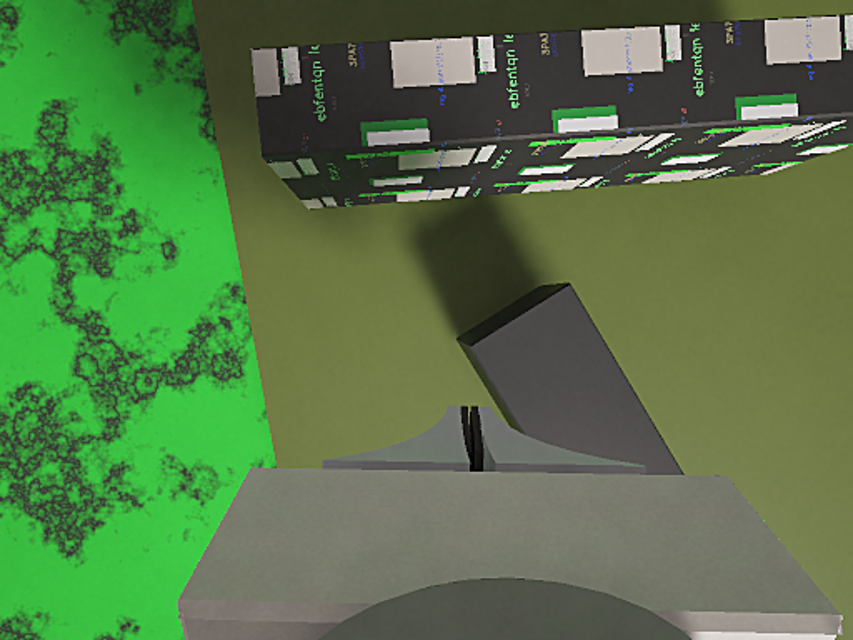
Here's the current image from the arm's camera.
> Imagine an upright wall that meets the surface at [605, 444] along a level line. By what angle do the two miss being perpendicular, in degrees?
about 0°
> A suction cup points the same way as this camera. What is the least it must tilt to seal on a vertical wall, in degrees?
about 86°
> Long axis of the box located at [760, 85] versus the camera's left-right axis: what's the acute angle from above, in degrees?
about 5°
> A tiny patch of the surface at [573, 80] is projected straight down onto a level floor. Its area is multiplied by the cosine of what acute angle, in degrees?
about 0°
